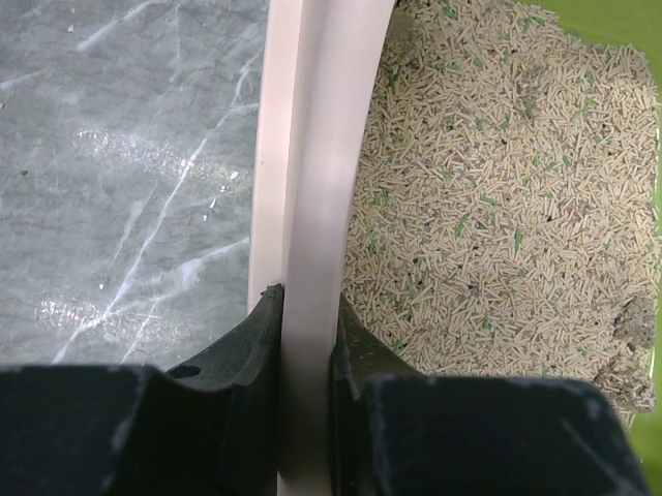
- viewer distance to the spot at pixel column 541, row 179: 23.8 cm
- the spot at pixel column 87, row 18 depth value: 21.0 cm
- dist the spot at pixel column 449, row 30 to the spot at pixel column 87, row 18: 19.4 cm
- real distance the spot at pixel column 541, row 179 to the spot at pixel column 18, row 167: 29.0 cm
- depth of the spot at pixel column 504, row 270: 23.6 cm
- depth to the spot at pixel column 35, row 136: 21.0 cm
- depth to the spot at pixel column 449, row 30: 22.2 cm
